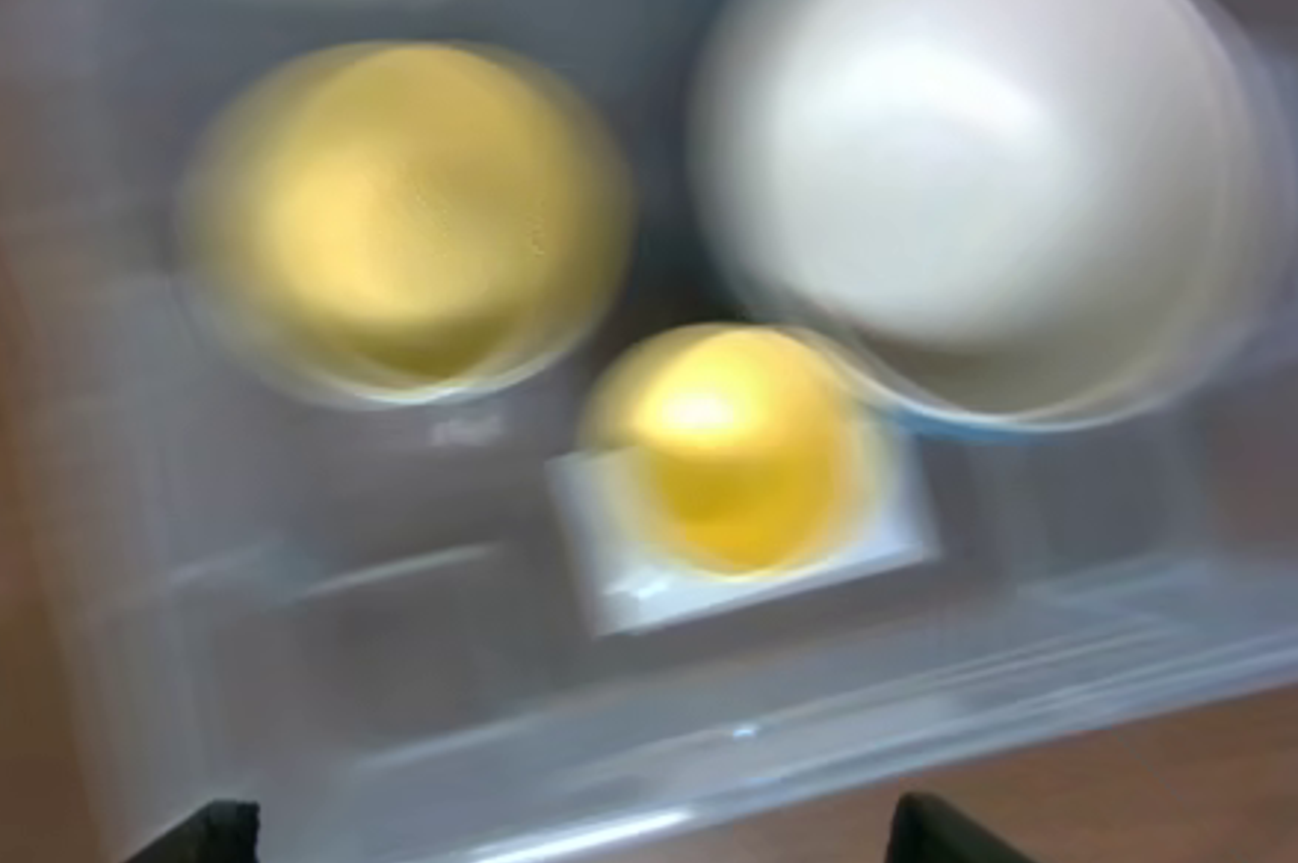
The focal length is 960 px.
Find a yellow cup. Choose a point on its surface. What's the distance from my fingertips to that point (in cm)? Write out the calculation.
Where the fingertips would meet: pixel (541, 847), depth ≈ 9.5 cm
Yellow cup: pixel (731, 421), depth ≈ 35.1 cm
Forward = object depth − fingertip depth = 35.1 − 9.5 = 25.6 cm
Right of the fingertips ≈ 6.7 cm
Down from the fingertips ≈ -6.5 cm
Distance = √(forward² + right² + down²) = √(25.6² + 6.7² + (-6.5)²) = 27.2 cm
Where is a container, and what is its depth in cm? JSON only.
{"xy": [344, 657], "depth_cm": 37.4}
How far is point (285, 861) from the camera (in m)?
0.37
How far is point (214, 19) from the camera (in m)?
0.40
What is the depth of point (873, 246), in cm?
35.9
